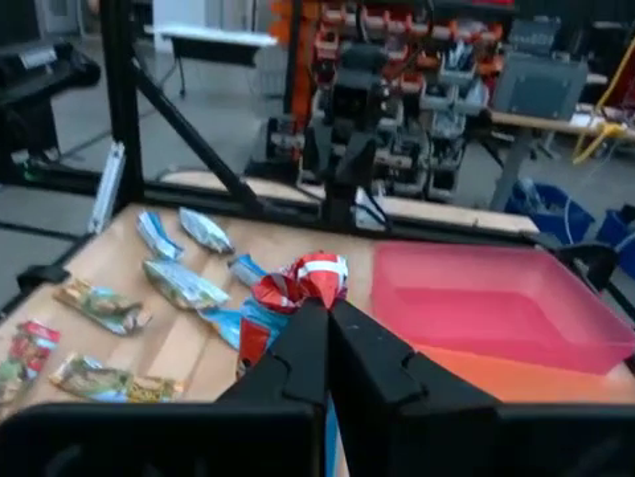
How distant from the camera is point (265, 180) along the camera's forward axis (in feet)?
2.836

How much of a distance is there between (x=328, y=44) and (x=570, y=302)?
6.212ft

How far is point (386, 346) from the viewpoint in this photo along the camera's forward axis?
0.077m

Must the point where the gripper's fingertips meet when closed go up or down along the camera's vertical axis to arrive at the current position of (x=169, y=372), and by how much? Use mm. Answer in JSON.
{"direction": "down", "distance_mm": 117}

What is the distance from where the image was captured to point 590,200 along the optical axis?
116.75 inches

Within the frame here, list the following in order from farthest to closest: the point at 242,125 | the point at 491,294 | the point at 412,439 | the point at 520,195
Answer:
the point at 242,125 → the point at 520,195 → the point at 491,294 → the point at 412,439

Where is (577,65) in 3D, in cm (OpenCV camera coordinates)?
(114.3, -76.4, 197.8)

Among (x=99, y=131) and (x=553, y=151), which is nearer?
(x=99, y=131)

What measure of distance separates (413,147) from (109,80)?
6.035ft

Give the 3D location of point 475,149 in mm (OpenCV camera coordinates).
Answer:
(1359, -774, 3825)

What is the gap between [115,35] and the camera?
0.592 meters

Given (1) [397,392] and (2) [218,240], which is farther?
(2) [218,240]

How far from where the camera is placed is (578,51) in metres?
3.758

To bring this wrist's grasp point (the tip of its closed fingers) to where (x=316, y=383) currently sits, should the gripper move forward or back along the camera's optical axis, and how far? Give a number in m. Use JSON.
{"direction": "back", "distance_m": 0.046}

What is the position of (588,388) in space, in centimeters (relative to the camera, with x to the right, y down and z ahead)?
(24.6, 13.7, 40.8)

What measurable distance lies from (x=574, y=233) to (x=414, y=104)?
1255 millimetres

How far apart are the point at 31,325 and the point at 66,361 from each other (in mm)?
56

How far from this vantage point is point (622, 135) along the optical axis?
2.042 m

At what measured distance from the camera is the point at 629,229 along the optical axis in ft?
8.242

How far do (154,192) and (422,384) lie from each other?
74.3 centimetres

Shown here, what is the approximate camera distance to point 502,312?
0.595m

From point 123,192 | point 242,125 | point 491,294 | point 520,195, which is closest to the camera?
point 491,294

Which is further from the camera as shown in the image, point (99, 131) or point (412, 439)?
point (99, 131)

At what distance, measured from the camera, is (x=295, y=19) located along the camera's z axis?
231.4 cm

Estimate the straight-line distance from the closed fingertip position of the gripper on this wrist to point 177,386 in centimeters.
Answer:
33.5

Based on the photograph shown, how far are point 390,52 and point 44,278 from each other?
193.0 cm

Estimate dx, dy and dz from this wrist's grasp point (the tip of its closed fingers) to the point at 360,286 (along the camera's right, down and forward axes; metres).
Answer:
(0.057, 0.048, 0.495)
